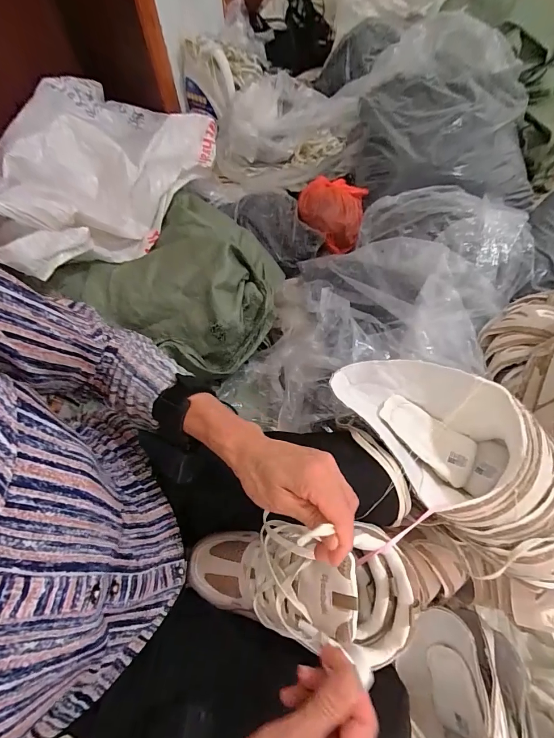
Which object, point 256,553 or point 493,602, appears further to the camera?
point 493,602

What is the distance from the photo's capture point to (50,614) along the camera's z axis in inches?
8.43

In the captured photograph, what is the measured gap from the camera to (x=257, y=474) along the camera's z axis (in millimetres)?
281

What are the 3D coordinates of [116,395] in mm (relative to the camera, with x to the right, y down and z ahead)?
(-156, 30, 358)

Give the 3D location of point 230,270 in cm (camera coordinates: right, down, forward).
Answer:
(-9.5, -19.1, 77.6)

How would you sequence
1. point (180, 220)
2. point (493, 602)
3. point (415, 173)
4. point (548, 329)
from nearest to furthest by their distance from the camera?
point (493, 602), point (548, 329), point (180, 220), point (415, 173)

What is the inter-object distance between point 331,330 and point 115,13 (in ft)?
3.383

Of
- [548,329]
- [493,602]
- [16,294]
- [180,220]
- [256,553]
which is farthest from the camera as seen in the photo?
[180,220]

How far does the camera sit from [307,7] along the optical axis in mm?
1412

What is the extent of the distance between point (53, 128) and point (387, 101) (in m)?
0.840

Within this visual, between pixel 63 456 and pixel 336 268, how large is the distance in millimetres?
688

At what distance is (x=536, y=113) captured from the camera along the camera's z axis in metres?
1.150

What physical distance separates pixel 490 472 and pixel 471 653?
0.249 meters

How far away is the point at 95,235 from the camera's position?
0.877m

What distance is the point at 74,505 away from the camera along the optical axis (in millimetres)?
232

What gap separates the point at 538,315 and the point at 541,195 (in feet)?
2.589

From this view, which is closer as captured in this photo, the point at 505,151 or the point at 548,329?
the point at 548,329

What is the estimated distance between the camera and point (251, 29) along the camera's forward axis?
4.635ft

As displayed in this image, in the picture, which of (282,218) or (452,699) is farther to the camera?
(282,218)

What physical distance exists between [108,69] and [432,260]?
106.6cm

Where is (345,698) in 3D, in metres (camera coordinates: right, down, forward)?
(0.044, 0.213, 0.210)

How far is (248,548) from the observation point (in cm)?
38.1

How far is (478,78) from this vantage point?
3.644 feet
